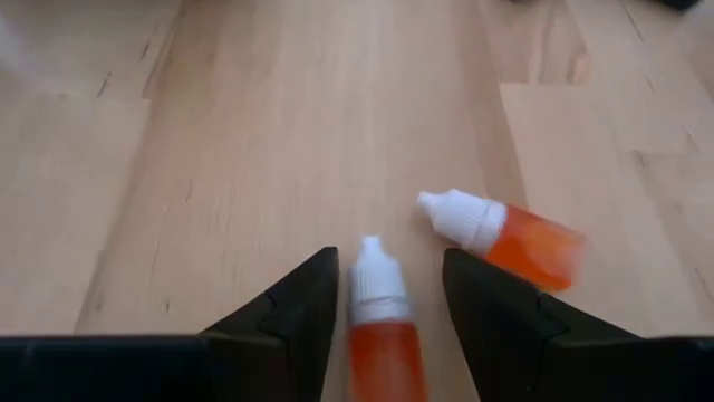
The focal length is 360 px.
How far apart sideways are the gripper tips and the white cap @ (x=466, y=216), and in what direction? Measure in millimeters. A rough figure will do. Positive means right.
22
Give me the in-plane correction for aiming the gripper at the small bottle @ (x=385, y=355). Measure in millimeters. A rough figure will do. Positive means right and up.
[-4, -12]
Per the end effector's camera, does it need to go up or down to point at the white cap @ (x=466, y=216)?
up
